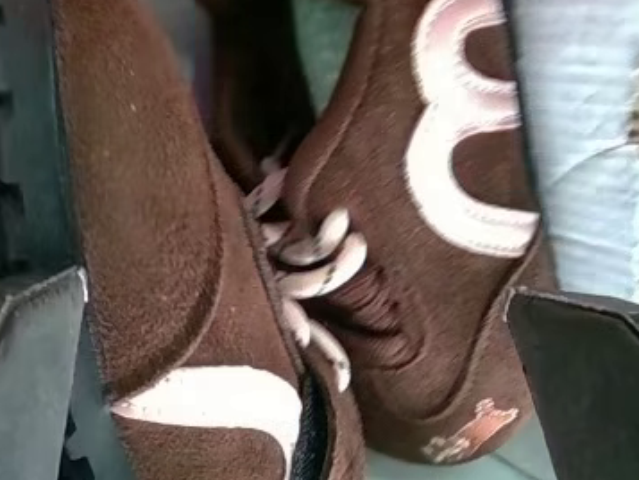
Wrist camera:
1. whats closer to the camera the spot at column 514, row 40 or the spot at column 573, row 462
The spot at column 573, row 462.
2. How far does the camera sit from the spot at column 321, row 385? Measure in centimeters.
Approximately 14.3 centimetres.
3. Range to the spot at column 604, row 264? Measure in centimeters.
Approximately 18.1 centimetres.
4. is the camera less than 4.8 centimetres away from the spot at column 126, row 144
No.
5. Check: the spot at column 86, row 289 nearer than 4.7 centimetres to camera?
No.
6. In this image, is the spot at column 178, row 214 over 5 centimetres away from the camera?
Yes.
